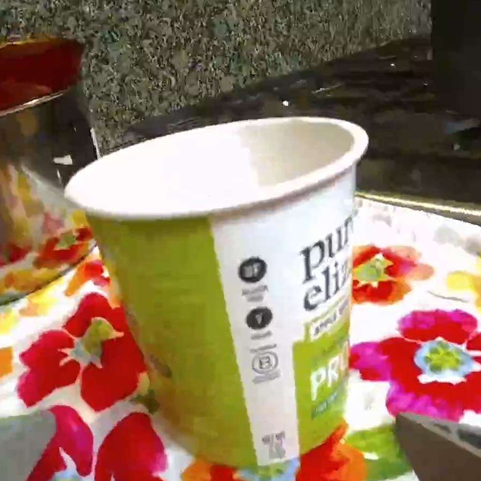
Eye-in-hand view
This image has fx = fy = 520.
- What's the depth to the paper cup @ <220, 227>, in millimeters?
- Roughly 116mm from the viewpoint.
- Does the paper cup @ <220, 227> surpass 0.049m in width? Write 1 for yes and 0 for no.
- 1
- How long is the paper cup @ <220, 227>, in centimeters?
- About 11.1cm, I think.
